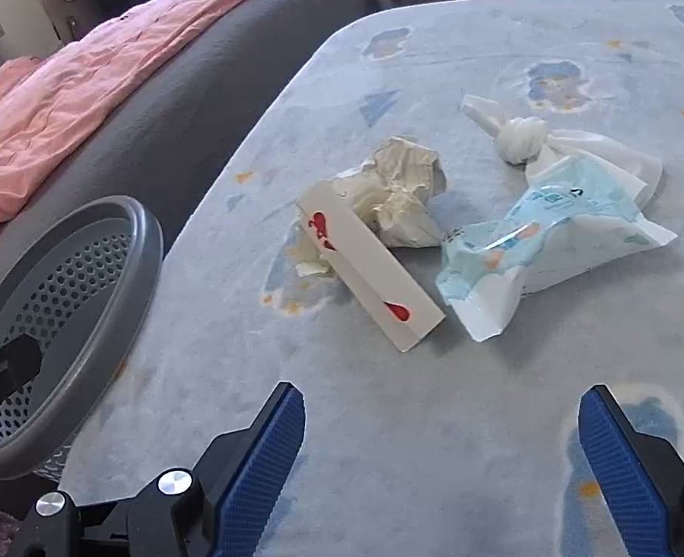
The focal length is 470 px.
Operator: How far into the scene is the spot at pixel 542,241, counting from the camera? [cm] Just the number.
Robot: 17
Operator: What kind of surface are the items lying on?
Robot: A soft, pale patterned fabric
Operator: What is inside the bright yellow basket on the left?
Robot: The basket on the left is grey, not bright yellow.
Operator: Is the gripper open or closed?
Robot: Open
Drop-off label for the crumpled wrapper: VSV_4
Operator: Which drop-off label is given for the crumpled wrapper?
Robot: The drop-off label for the crumpled wrapper is VSV_4.
Operator: The surface at 242,500 is how far from the camera? [cm] Just the number.
Robot: 8
Operator: Now find how far the spot at pixel 542,241 is from the folded playing card at pixel 370,279. [cm] Just the number.
Robot: 8
Operator: Tell me by how much the surface at 221,298 is farther from the camera than the surface at 650,359. [cm] Just the number.
Robot: 12
